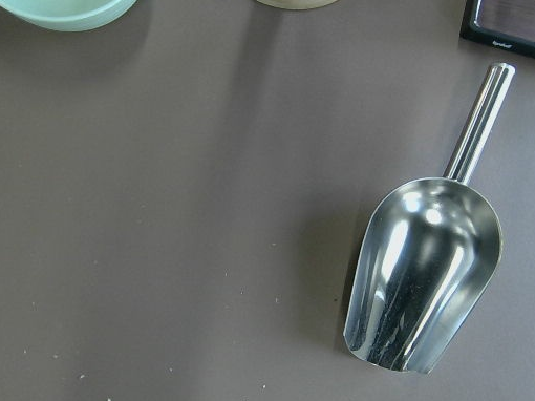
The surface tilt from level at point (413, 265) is 3°.
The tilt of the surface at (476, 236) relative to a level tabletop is 33°.
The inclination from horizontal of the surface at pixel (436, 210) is 27°.
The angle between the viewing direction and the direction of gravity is 8°.
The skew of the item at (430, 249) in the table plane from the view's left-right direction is 74°.
